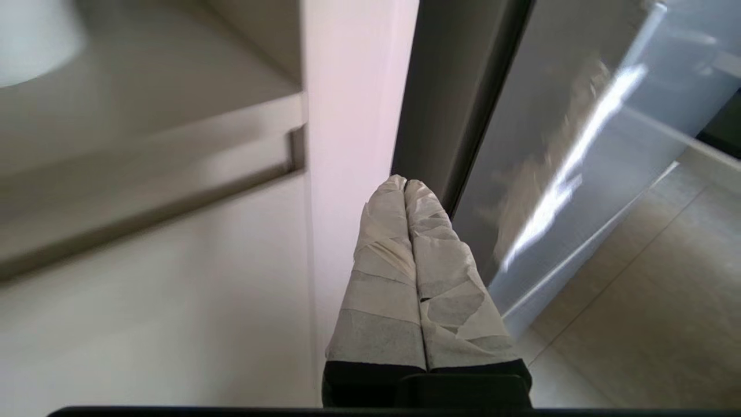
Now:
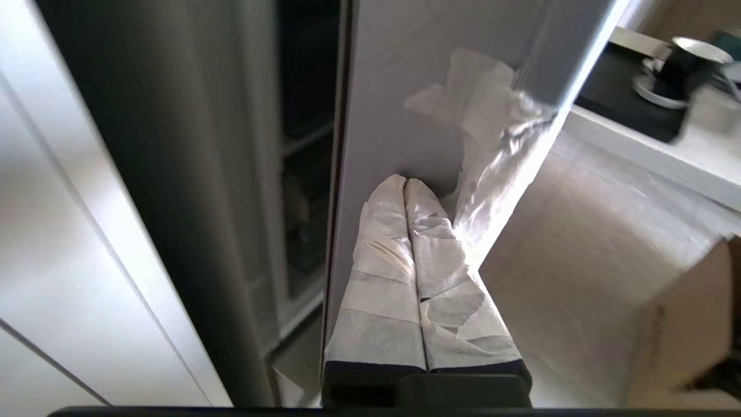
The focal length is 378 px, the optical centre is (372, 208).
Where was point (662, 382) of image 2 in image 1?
out of view
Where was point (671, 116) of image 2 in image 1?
out of view
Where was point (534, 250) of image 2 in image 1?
[625, 292]
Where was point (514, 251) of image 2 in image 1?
[602, 289]
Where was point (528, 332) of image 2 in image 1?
[607, 374]
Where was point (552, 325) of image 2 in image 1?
[635, 373]
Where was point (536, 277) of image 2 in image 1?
[623, 320]
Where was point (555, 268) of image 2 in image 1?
[647, 315]
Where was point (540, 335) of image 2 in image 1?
[621, 380]
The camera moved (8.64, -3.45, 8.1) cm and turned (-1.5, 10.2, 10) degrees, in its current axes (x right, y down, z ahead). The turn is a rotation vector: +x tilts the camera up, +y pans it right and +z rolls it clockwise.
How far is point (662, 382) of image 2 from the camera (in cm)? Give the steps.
Match in image 1: out of view, so can't triangulate
Depth by eye ≈ 106.0 cm
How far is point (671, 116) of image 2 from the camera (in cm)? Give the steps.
Match in image 1: out of view, so can't triangulate
Depth by eye ≈ 68.7 cm
